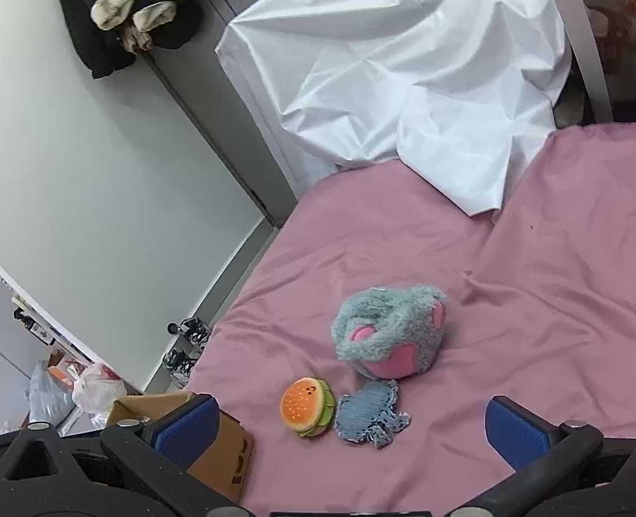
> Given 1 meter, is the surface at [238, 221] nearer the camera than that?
no
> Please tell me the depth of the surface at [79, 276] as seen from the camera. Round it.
1.2 meters
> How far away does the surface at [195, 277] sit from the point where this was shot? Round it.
1.6 meters
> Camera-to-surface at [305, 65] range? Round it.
0.7 meters
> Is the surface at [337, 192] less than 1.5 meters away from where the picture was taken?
yes
